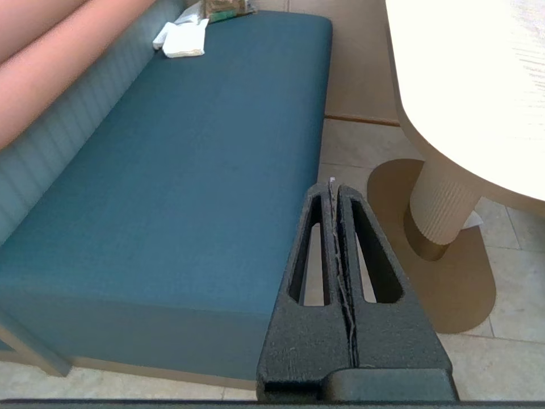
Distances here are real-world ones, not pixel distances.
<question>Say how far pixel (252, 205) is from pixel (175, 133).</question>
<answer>Around 258 mm.</answer>
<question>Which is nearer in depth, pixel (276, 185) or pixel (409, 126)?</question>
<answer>Should be pixel (409, 126).</answer>
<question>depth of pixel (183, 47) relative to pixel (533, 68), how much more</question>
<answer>Depth difference is 506 mm.</answer>
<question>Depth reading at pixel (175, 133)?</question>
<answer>Roughly 759 mm.</answer>
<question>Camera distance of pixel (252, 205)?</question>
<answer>Around 617 mm.</answer>
